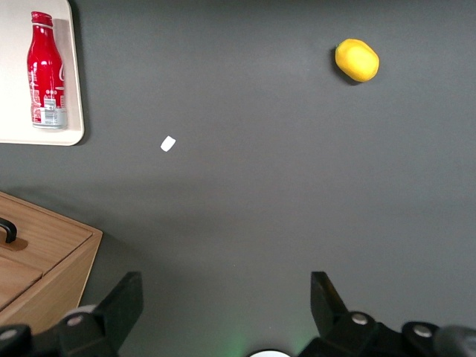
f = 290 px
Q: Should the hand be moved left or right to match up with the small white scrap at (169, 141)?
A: Left.
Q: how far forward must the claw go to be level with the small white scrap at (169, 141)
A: Approx. 40.8 cm.
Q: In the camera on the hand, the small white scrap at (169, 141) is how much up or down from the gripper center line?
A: 7.3 cm up.
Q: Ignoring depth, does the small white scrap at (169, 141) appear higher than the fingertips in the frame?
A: Yes.
